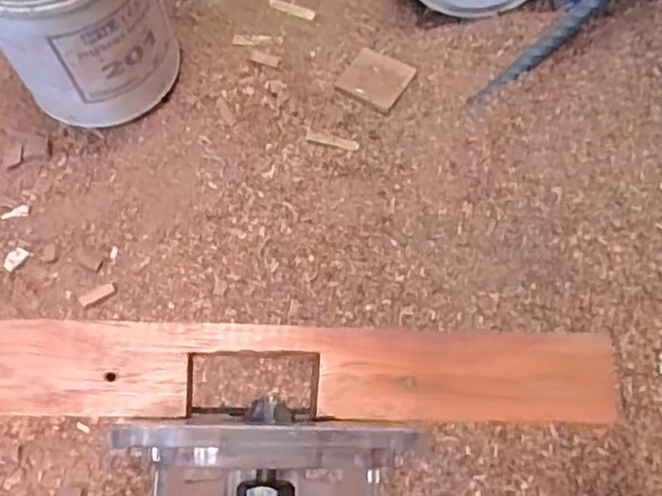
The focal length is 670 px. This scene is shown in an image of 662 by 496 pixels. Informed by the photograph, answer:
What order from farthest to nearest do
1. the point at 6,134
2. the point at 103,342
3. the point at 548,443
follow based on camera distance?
1. the point at 6,134
2. the point at 548,443
3. the point at 103,342

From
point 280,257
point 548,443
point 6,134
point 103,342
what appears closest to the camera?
point 103,342

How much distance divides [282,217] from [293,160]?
7.3 cm

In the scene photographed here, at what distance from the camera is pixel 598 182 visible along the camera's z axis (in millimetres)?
678

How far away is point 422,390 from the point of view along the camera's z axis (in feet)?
0.730

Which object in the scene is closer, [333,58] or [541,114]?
[541,114]

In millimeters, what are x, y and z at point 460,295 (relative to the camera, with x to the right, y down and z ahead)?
(130, 48, 676)

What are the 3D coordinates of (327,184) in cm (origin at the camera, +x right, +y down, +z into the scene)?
(-0.4, -7.0, 74.1)

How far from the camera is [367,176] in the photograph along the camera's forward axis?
0.744 m

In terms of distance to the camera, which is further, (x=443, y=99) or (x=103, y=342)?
(x=443, y=99)

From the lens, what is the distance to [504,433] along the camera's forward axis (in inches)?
24.72

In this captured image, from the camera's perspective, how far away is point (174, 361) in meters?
0.214

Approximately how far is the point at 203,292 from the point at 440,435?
0.895 ft

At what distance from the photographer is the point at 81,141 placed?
0.771 meters

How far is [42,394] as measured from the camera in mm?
205

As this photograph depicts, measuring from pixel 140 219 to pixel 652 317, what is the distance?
1.753 feet

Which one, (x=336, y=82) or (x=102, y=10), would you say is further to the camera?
(x=336, y=82)

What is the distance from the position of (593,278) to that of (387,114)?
288 millimetres

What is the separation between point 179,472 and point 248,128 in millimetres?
590

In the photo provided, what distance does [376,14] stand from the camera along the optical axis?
2.828 ft

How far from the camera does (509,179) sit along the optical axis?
0.704m

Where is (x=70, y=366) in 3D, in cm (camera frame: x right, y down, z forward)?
(-8.1, 3.7, 20.9)

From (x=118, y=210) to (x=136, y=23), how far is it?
0.649 feet
